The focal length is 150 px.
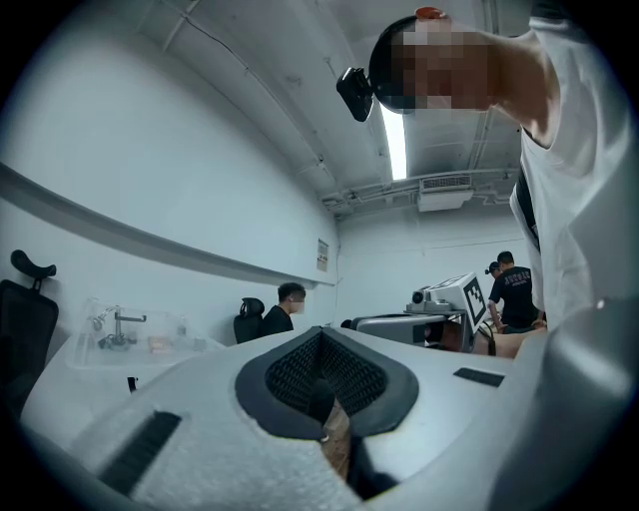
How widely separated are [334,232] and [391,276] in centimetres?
136.5

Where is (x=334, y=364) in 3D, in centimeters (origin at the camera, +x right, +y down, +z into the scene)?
(1.1, 7.4, 8.8)

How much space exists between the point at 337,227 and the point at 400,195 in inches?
53.62

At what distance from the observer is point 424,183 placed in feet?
5.91

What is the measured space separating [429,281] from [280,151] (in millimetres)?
2969

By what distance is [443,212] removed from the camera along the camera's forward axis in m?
2.19

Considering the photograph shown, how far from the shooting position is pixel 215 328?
1.11 meters

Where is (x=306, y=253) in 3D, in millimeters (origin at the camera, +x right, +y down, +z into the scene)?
(-184, -22, 2124)

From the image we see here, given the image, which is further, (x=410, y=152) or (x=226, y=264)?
(x=410, y=152)

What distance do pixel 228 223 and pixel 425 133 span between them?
2447 millimetres

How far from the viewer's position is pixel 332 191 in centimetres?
245.5

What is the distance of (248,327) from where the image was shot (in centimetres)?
118.2

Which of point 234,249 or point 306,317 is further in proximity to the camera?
point 306,317

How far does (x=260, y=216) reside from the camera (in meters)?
1.50

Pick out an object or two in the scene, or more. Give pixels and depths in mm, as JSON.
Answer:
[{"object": "wall notice", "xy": [323, 255], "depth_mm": 2570}]

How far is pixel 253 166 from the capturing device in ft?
4.66

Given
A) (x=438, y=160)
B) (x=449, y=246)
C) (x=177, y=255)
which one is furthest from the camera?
(x=449, y=246)

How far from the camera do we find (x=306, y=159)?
6.294 ft
